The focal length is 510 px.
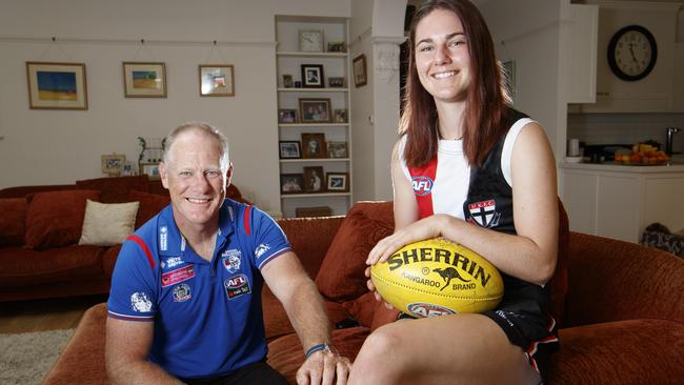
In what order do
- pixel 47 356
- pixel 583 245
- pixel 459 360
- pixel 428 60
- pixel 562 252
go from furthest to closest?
pixel 47 356 → pixel 583 245 → pixel 562 252 → pixel 428 60 → pixel 459 360

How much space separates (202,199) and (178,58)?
4698mm

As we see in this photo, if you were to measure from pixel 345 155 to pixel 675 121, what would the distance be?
13.0 feet

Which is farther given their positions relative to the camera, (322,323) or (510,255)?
(322,323)

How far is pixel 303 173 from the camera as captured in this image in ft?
20.1

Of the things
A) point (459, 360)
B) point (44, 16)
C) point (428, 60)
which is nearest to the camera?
point (459, 360)

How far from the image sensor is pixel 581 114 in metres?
5.74

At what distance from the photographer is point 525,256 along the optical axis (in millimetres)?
1053

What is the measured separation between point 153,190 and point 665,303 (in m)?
3.99

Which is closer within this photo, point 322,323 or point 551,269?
point 551,269

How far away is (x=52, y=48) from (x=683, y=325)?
5894mm

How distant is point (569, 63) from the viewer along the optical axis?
469 cm

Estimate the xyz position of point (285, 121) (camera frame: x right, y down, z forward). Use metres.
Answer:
(-0.66, -0.83, 5.93)

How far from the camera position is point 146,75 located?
18.1ft

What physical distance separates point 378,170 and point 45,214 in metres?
2.89

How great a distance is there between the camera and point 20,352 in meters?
2.91

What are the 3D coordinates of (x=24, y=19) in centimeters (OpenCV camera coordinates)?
(-327, -179, 521)

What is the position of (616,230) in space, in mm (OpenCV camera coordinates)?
(2293, 321, 4227)

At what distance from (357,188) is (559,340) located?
468 centimetres

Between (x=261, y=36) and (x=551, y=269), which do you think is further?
(x=261, y=36)

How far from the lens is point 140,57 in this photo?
18.0ft

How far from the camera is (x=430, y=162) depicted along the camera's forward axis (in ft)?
4.23

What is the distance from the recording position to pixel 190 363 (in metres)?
1.36
